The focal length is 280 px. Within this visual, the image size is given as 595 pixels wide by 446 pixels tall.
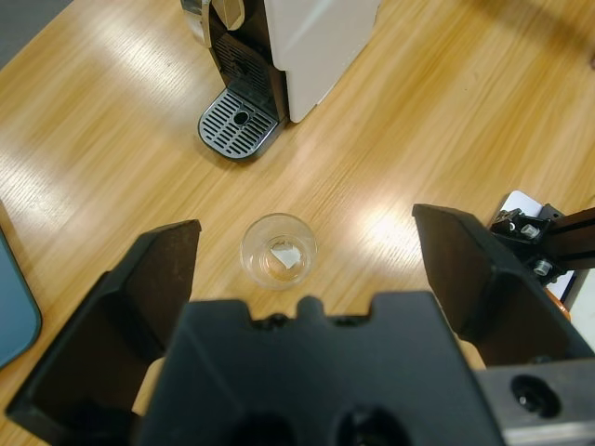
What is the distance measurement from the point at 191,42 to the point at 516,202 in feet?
1.583

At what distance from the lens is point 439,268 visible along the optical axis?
0.101 meters

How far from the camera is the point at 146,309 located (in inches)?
3.22

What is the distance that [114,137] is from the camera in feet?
1.181

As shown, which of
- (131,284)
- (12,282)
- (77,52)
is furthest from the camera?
(77,52)

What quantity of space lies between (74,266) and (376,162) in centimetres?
39.2

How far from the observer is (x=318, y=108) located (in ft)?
1.211

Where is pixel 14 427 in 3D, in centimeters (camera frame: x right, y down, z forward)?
(-33.1, 21.4, 29.4)

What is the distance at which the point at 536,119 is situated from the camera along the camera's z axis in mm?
367

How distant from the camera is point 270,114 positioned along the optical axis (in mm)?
336

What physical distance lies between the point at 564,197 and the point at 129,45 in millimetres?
623

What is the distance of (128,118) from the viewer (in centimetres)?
36.5

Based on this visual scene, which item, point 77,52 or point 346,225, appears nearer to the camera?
point 346,225

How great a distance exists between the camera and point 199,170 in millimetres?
352

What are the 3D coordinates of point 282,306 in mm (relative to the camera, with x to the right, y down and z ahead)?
(-25, 76, 321)

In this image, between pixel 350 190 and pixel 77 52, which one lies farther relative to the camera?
pixel 77 52

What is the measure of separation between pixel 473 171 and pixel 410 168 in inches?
3.18
